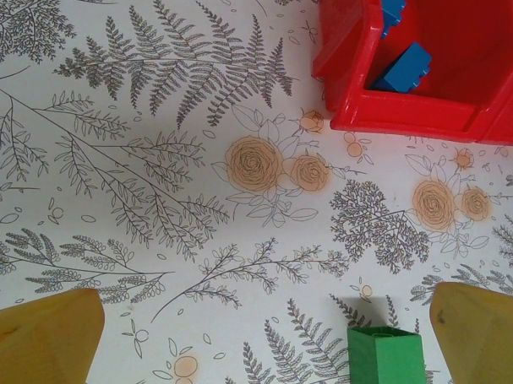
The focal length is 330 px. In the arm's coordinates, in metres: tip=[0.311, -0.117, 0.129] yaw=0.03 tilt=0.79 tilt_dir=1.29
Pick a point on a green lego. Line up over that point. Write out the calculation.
Green lego: pixel (385, 354)
Going straight down, the gripper lands at: (210, 290)
Gap right in the image ≈ 0.096 m
Gap up in the image ≈ -0.036 m
Image right, in the arm's axes = (cos(yaw), sin(yaw)) = (cos(0.03), sin(0.03)) = (1.000, 0.030)
Image up, in the arm's axes = (-sin(yaw), cos(yaw)) = (-0.030, 1.000)
Move = gap right · image right + gap up · image up = 0.096 · (1.000, 0.030) + (-0.036) · (-0.030, 1.000) = (0.097, -0.033) m
Target = tip + move = (0.311, -0.117) + (0.097, -0.033) = (0.408, -0.150) m
Distance to move = √(0.097² + (-0.033)²) = 0.102 m
Lined up before the move (within 0.02 m)? 0.102 ≥ 0.02, so no
